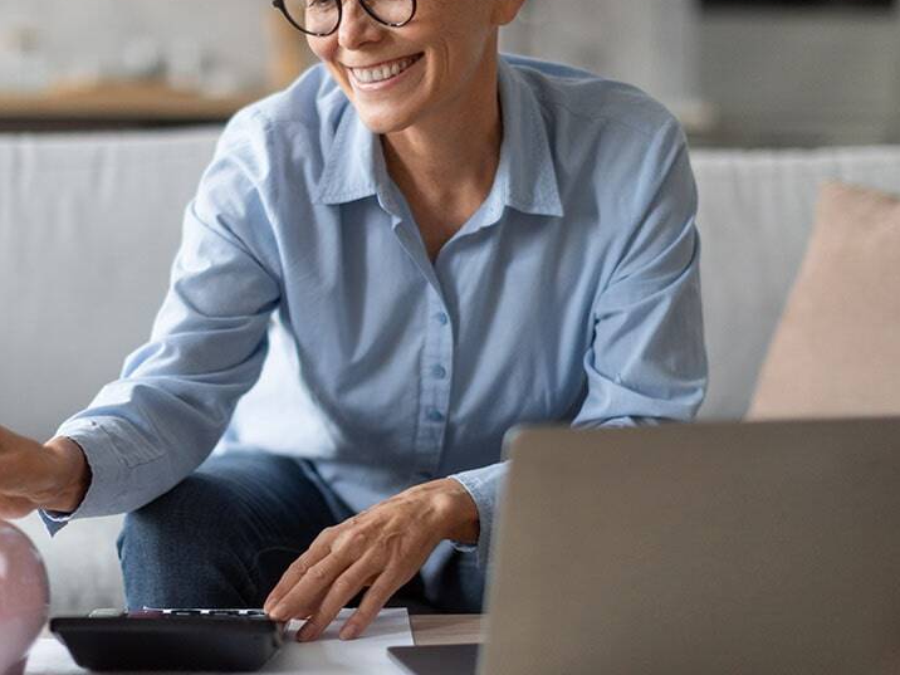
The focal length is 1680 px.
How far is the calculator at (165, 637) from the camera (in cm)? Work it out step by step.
Opposite edges: (50, 632), (283, 632)
Actual span ≈ 16.6 cm
Span in pixels = 283 - 50 = 233 px
Depth = focal length * actual span / span in pixels = 1680 * 16.6 / 233 = 119.7 cm
